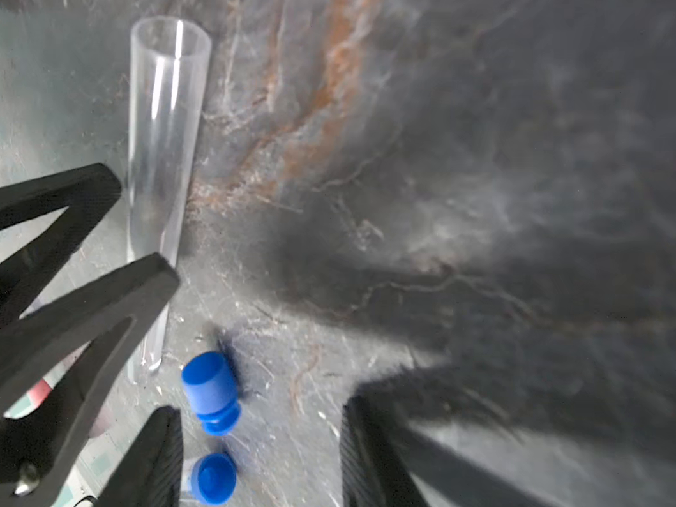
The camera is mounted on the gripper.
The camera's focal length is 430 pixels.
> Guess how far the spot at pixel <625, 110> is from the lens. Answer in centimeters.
I'd say 5cm.
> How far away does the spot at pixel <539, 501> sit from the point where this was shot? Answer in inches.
Close to 3in.
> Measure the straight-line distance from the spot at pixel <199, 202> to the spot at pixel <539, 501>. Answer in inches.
I'd say 3in.
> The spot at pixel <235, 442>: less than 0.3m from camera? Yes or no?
yes
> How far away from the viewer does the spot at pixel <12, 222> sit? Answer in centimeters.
11cm, roughly.
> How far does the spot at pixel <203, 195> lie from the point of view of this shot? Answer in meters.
About 0.10m.
